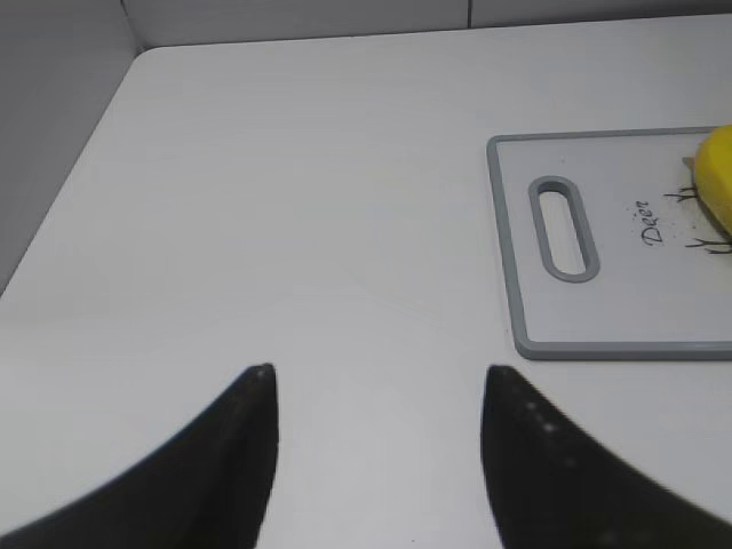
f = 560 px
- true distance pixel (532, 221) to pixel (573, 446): 37.5 centimetres
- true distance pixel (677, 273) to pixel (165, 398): 36.2 centimetres
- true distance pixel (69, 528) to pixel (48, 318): 41.6 centimetres
